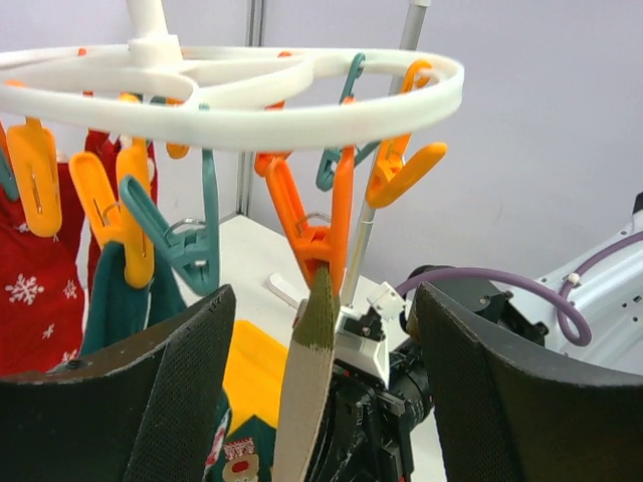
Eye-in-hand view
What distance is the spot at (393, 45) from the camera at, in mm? 737 millimeters
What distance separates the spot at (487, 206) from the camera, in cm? 76.6 centimeters
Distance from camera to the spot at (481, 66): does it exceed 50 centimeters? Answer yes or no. Yes
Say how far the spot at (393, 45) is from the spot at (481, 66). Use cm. 16.9 centimeters
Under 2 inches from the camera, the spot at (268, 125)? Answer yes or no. No
